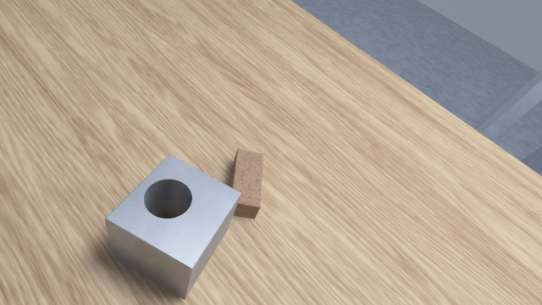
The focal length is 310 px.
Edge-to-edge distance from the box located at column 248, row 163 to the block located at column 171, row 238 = 12 millimeters
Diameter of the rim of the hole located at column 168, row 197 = 30 millimeters
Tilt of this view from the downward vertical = 44 deg
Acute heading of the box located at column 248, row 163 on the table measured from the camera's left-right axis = 89 deg
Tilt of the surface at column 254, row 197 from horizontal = 0 deg
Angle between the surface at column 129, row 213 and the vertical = 90 deg
